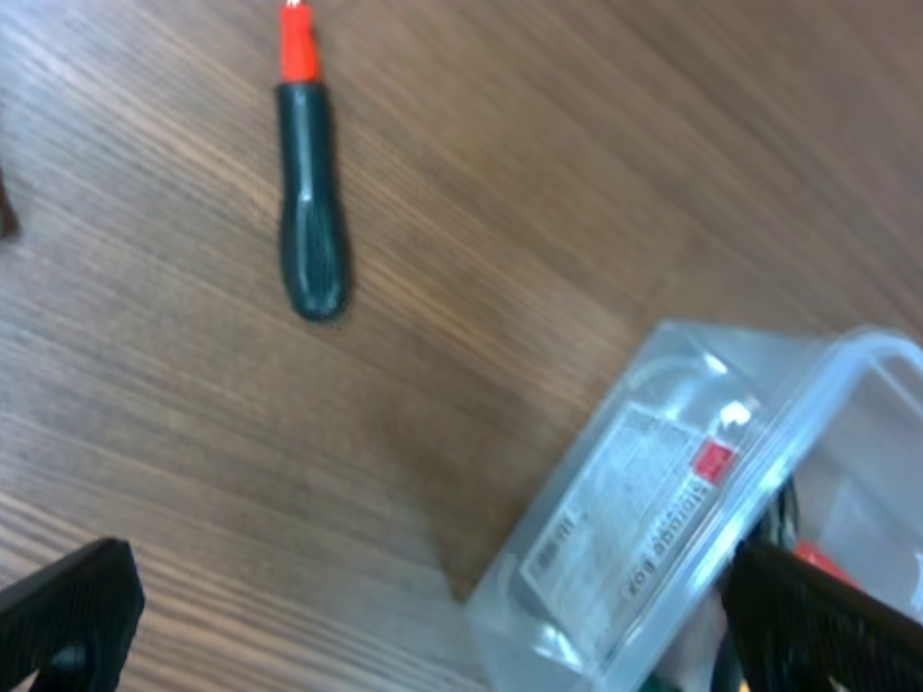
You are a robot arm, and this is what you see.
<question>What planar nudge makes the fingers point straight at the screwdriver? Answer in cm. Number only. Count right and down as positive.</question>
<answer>[-3.9, -1.2]</answer>
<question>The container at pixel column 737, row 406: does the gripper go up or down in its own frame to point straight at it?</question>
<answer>down</answer>
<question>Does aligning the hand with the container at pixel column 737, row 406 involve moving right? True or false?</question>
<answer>True.</answer>
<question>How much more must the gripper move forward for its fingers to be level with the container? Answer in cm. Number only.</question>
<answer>10.4</answer>
